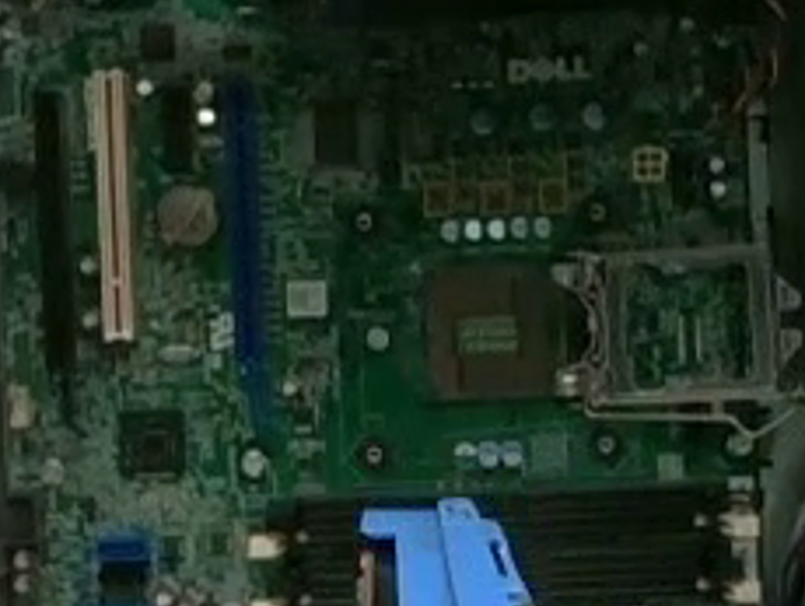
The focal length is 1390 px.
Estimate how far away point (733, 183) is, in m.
0.44
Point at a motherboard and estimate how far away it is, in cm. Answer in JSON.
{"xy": [337, 264], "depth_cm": 44.8}
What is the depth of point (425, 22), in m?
0.43
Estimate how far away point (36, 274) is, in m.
0.45
